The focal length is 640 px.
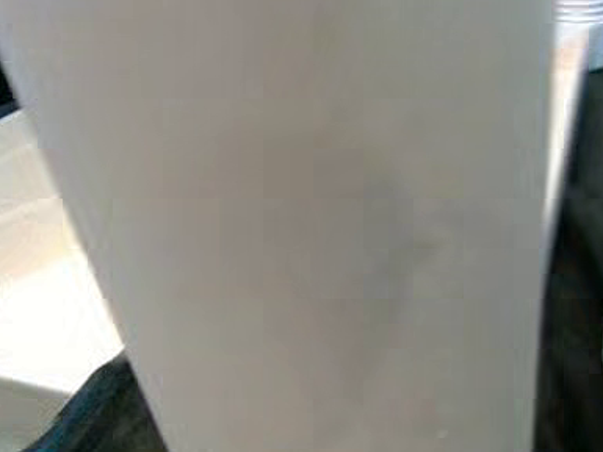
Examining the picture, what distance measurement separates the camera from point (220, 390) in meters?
0.057

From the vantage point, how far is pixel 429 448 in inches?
2.25

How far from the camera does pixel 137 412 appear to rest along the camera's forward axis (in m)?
0.072

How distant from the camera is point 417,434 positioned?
0.056 meters

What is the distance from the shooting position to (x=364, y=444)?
0.056m

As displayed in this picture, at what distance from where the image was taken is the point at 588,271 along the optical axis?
0.874 ft

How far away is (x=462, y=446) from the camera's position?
5.8cm

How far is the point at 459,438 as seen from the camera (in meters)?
0.058

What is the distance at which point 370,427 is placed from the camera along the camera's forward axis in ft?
0.182
